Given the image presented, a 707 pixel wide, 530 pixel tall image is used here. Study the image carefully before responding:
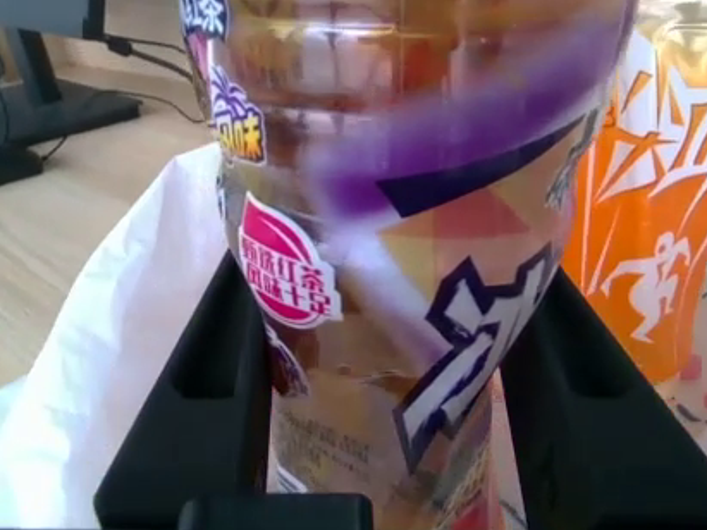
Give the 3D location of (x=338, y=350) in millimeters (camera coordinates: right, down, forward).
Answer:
(-2, 12, 80)

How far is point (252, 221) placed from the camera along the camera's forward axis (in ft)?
0.24

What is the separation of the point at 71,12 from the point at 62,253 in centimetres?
21.7

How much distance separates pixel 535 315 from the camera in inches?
3.82

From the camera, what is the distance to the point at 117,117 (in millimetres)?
605

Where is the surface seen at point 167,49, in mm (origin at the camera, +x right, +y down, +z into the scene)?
(-235, -273, 695)

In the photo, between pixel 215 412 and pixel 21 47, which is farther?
pixel 21 47

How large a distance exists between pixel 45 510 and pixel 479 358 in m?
0.11

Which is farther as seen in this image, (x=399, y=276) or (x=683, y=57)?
(x=683, y=57)

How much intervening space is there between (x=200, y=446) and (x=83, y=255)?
12.33 inches

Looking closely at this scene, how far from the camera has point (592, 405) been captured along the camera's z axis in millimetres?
79

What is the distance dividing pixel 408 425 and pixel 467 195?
0.136ft

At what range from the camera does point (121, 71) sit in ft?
2.49

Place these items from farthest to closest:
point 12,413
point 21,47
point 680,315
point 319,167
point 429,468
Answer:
point 21,47, point 680,315, point 12,413, point 429,468, point 319,167

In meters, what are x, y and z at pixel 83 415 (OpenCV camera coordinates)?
(-0.075, 0.042, 0.155)

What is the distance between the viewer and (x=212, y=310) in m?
0.10

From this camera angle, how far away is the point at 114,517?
0.07 meters

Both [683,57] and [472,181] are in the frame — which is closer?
[472,181]

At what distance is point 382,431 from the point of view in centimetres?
8.9

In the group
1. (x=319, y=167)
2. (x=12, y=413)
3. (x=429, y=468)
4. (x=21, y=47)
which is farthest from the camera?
(x=21, y=47)

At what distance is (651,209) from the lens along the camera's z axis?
0.18 metres

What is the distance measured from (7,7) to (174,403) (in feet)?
1.94
